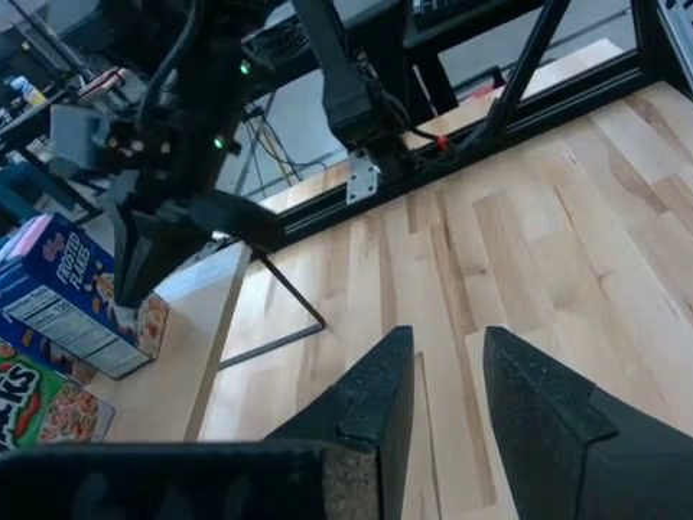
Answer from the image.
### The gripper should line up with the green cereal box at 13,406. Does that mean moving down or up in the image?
down

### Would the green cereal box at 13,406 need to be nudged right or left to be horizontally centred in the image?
right

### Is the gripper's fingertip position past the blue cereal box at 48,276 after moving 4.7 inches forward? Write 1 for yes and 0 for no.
0

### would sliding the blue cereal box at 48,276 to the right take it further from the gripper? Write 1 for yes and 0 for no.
0

